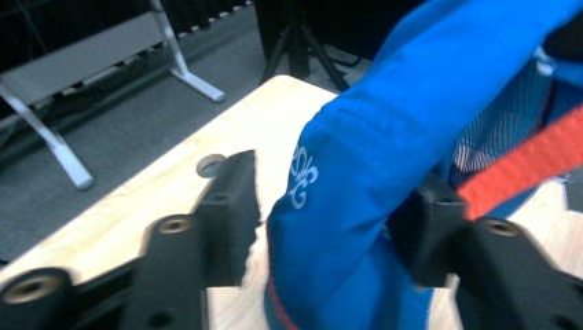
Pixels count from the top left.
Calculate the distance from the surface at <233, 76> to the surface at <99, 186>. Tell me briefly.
Approximately 3.0 ft.
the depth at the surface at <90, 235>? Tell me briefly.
Looks like 1.3 ft.
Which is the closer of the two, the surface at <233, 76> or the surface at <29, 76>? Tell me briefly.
Pretty sure it's the surface at <29, 76>.
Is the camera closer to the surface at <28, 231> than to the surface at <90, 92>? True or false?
true
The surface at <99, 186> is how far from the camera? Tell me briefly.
It's 4.3 ft away.
